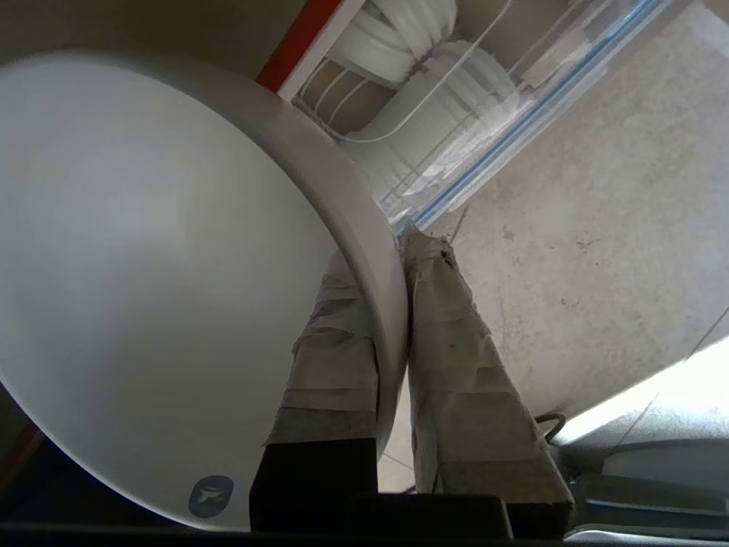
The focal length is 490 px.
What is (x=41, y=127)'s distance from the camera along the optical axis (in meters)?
0.099

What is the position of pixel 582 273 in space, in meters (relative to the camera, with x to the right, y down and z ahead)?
(0.290, 0.000, 0.657)

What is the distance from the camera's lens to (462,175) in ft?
1.196

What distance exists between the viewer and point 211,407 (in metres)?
0.142

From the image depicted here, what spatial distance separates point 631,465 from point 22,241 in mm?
726

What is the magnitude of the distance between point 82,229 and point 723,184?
666mm

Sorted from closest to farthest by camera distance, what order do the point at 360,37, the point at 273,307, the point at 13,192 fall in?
the point at 13,192 < the point at 273,307 < the point at 360,37

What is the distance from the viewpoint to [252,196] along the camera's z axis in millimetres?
122

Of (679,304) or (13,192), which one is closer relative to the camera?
(13,192)

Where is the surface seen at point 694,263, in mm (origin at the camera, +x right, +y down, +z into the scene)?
(405, -12, 605)

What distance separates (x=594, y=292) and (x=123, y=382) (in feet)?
2.105

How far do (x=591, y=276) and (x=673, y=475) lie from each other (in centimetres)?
26.1

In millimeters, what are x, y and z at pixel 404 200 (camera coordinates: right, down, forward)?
(31, -58, 390)

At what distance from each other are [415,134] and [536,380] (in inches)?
19.39

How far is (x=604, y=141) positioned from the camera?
1.963 ft

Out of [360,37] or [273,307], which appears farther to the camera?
[360,37]

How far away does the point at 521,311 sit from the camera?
704 mm

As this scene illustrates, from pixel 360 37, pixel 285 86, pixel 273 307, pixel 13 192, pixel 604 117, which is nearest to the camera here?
pixel 13 192

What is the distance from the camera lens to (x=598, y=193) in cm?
61.9

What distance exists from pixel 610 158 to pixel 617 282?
0.161m

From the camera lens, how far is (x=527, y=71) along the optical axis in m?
0.333

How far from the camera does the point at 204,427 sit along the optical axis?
142 millimetres

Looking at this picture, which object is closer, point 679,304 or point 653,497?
point 653,497
